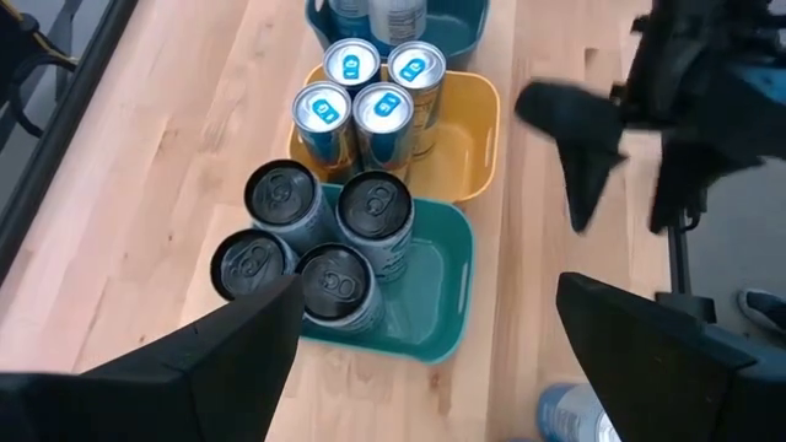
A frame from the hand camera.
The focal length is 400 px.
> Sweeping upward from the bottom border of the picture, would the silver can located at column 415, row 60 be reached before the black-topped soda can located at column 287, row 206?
No.
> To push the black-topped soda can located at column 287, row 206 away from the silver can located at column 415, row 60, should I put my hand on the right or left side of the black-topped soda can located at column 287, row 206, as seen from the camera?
Right.
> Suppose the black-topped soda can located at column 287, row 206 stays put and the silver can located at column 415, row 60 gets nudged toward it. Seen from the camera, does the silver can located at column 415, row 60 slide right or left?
Left.
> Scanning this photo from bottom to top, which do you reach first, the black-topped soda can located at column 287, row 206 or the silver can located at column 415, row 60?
The black-topped soda can.
